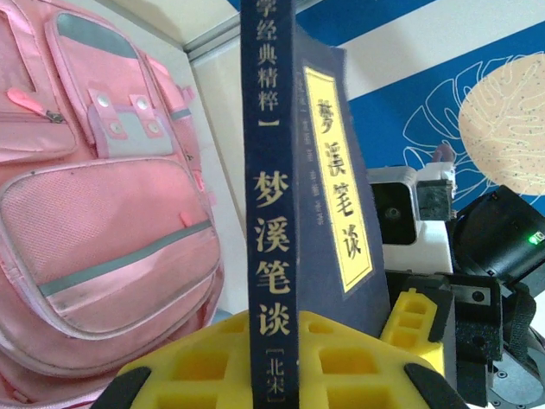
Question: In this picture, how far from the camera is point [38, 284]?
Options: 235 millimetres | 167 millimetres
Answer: 235 millimetres

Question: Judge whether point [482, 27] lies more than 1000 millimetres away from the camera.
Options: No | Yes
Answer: No

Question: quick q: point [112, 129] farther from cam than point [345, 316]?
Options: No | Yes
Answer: Yes

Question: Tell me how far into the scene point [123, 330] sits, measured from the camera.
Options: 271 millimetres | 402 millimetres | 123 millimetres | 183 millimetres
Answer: 271 millimetres

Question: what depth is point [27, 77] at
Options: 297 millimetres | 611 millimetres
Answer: 297 millimetres

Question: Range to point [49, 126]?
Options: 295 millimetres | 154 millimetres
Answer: 295 millimetres

